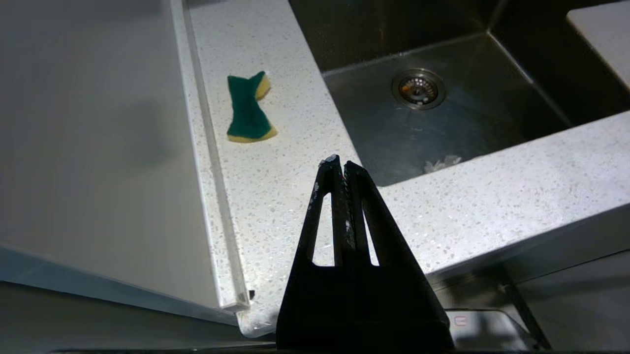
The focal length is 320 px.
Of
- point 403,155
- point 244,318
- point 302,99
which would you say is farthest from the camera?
point 403,155

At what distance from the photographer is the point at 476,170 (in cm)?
35.1

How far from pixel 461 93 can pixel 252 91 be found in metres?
0.487

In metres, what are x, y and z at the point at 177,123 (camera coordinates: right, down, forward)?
(-0.135, -0.057, 0.311)

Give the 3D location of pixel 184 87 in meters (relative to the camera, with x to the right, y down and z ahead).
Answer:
(-0.158, -0.113, 0.381)

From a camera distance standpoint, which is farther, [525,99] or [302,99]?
[525,99]

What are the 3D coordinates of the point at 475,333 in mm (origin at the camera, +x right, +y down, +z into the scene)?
(413, 395, 822)

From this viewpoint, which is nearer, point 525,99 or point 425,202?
point 425,202

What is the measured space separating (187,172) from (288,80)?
210 mm

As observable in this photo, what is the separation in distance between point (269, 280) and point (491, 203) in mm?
241

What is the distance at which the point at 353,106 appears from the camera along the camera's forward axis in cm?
67.8

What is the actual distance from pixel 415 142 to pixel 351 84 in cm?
19.7

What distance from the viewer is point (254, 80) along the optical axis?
424 mm

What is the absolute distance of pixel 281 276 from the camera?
30.9 centimetres

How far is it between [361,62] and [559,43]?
387 mm

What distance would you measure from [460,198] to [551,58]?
51.9 cm

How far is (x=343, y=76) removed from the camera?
71.4 cm

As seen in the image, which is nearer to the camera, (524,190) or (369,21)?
(524,190)

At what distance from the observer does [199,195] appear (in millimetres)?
306

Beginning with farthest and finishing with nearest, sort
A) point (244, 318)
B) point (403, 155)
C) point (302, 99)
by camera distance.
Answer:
point (403, 155) > point (302, 99) > point (244, 318)

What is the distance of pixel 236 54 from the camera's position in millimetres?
464

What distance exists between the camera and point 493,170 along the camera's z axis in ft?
1.146

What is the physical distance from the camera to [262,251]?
323 millimetres
